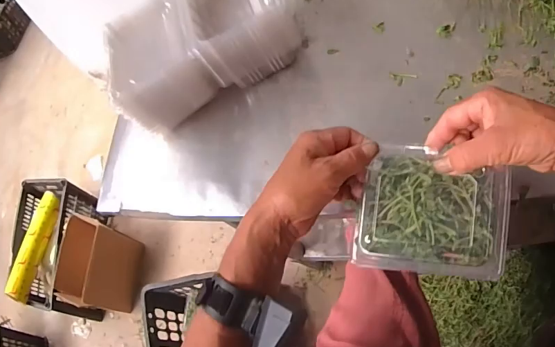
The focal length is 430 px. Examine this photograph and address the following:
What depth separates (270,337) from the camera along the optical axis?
34.0 centimetres

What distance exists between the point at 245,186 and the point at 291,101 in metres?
0.119

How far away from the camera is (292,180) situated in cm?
35.3

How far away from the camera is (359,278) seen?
0.556 m

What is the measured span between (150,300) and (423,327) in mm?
864

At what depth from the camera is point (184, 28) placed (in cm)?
47.4

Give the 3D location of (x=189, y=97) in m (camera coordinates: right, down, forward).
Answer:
(-0.108, -0.086, 0.501)

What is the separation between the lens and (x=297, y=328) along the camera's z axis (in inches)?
44.84

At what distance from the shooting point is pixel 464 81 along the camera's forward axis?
443 mm

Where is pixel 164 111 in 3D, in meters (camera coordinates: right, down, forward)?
(-0.142, -0.070, 0.508)

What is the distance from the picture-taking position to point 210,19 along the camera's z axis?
52.4 centimetres

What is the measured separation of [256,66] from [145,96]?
0.138m

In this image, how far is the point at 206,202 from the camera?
0.506 metres

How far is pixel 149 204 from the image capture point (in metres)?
0.536

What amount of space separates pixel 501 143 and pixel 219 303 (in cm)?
26.7

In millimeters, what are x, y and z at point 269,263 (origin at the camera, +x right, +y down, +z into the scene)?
(-10, 78, 368)

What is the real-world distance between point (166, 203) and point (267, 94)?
0.189 metres
